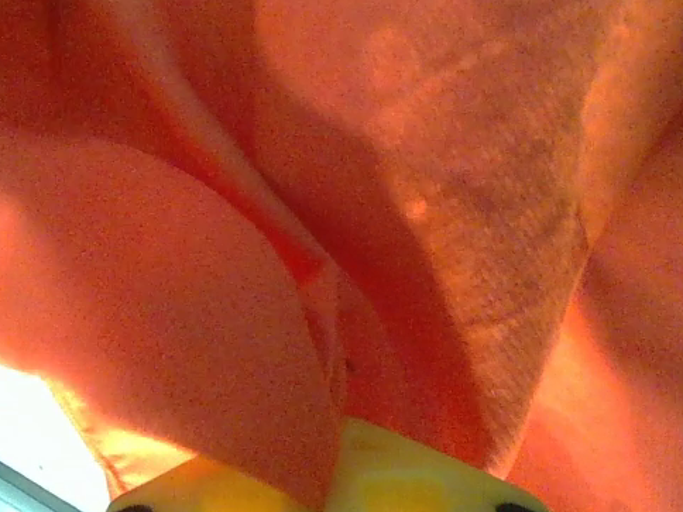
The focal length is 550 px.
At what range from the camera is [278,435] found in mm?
80

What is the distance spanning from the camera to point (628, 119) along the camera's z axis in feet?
0.463

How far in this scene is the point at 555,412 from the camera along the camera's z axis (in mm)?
171

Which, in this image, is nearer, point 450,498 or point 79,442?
point 450,498

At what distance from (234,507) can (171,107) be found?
135 millimetres

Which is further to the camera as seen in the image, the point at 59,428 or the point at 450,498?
the point at 59,428

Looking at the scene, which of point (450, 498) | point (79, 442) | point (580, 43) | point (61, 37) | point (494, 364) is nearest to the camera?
point (450, 498)

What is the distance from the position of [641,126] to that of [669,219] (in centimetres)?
2.6

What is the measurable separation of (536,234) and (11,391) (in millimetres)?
241

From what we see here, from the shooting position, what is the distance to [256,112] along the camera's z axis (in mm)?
169

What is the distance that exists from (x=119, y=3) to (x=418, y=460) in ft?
0.546

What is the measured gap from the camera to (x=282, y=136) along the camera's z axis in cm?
16.6

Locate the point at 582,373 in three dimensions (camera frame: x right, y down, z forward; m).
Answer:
(0.070, 0.034, 0.165)

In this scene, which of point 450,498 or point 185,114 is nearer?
point 450,498

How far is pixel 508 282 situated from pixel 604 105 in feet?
0.167

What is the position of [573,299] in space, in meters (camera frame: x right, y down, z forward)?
(0.066, 0.012, 0.160)

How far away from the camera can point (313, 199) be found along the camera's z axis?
16.4cm

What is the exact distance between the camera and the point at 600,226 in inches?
6.03

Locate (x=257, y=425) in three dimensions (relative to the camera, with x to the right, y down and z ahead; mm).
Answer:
(-12, 24, 80)

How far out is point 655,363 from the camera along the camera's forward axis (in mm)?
158

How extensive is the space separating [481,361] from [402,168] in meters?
0.058

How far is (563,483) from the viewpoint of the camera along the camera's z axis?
17.7 centimetres

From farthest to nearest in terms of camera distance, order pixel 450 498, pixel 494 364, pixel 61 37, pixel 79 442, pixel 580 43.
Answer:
1. pixel 79 442
2. pixel 61 37
3. pixel 494 364
4. pixel 580 43
5. pixel 450 498
